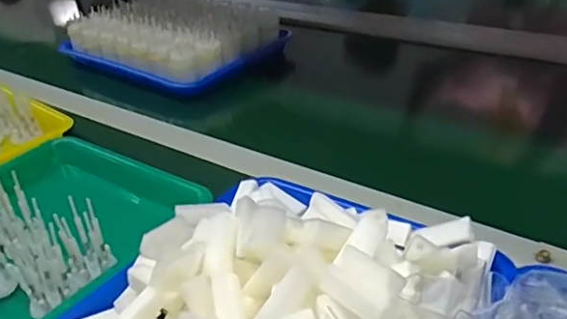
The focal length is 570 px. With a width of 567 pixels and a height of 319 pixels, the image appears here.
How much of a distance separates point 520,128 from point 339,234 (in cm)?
134.6

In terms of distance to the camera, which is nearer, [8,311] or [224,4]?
[8,311]

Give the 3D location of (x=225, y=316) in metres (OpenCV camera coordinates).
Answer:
(-0.034, 0.094, 0.337)

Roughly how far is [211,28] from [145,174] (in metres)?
0.229

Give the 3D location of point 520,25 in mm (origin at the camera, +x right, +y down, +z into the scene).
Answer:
(593, -336, 1493)

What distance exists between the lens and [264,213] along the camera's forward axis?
0.398 m

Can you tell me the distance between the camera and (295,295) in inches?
13.48

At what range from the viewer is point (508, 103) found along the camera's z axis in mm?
1582

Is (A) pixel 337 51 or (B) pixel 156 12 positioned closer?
(B) pixel 156 12

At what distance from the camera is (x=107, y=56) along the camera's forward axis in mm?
842

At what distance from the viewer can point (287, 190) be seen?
52.5 cm

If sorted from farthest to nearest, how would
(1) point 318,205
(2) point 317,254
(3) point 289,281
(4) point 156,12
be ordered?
1. (4) point 156,12
2. (1) point 318,205
3. (2) point 317,254
4. (3) point 289,281

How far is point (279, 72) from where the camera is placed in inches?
35.10

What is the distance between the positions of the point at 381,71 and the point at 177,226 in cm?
158.6

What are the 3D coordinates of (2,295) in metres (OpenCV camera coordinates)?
(-0.230, 0.111, 0.450)

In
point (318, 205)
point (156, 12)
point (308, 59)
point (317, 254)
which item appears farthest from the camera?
point (308, 59)

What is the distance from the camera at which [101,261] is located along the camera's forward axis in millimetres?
453

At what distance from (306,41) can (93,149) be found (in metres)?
0.880

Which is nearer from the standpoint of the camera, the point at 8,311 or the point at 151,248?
the point at 151,248

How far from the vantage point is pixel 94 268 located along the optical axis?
45.5 cm

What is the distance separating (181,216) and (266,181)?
9.7 cm

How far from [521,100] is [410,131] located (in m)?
0.293

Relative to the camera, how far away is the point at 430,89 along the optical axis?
1.599 metres
